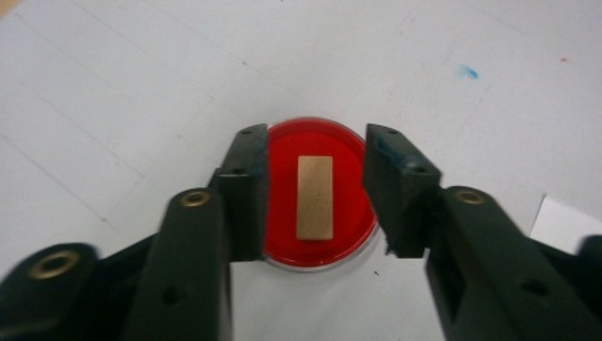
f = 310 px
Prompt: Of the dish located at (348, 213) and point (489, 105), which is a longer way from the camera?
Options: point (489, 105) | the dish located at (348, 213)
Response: point (489, 105)

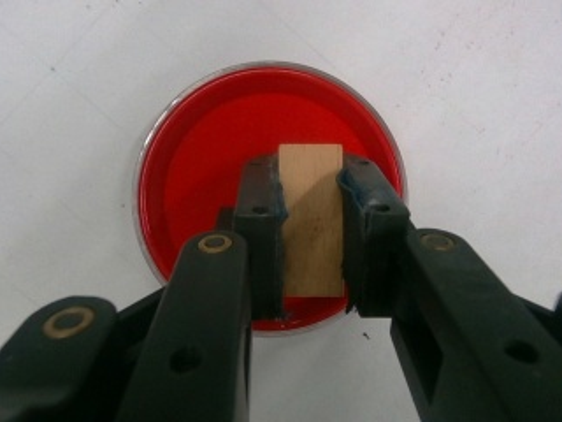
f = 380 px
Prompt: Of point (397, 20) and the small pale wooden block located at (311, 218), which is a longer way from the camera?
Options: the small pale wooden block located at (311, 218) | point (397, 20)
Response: point (397, 20)

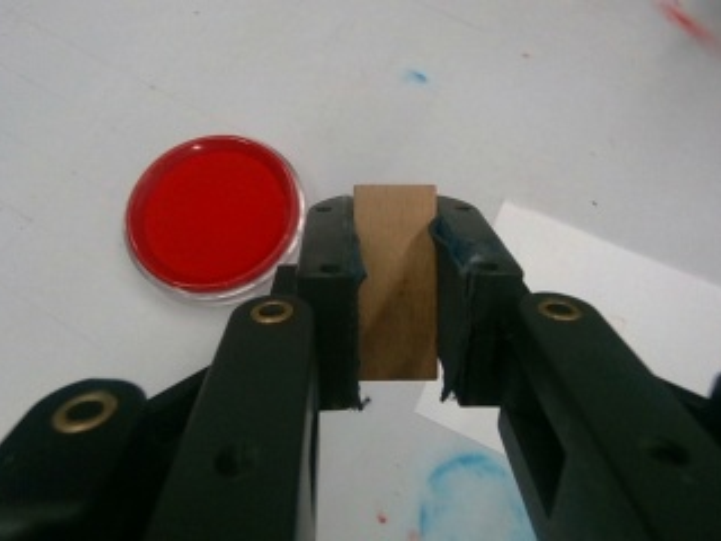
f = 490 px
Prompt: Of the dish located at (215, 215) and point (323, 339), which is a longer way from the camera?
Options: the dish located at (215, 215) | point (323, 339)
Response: the dish located at (215, 215)

